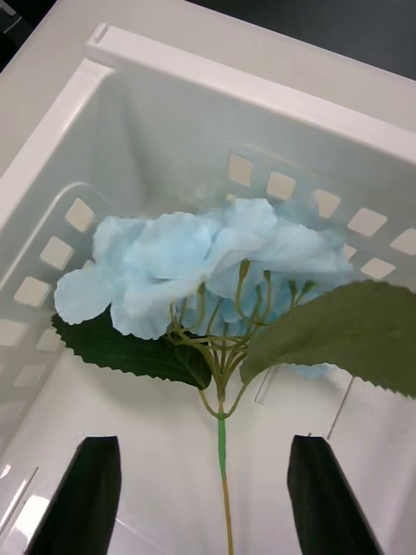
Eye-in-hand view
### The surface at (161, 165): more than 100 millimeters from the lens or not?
Yes.

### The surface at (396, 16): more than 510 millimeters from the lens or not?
No.

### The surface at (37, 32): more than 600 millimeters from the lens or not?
No.

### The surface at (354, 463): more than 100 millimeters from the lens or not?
Yes.

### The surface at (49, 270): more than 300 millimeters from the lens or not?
No.

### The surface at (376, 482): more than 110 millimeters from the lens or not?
Yes.

